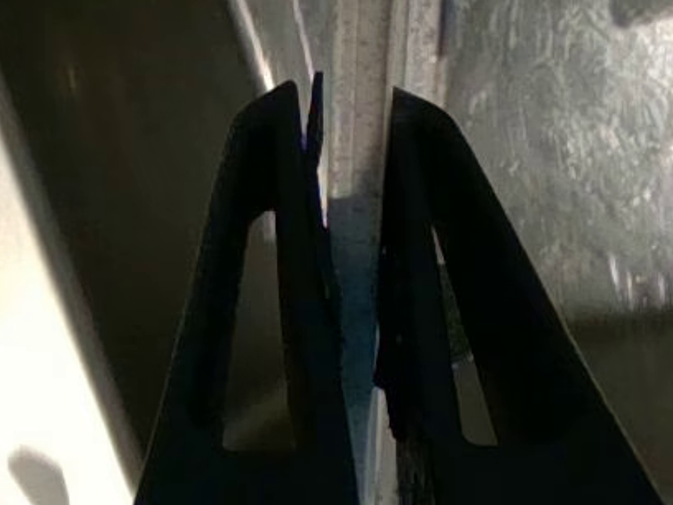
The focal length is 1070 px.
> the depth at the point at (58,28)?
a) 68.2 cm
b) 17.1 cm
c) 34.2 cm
a
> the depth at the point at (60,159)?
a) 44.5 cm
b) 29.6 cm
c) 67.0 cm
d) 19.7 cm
c
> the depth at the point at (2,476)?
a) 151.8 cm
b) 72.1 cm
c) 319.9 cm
b
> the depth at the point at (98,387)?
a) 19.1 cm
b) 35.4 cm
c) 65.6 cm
c
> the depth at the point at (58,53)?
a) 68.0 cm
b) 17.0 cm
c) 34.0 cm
a
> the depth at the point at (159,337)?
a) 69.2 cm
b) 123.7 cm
a
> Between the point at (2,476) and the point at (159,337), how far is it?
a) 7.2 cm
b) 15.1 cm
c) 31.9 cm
b
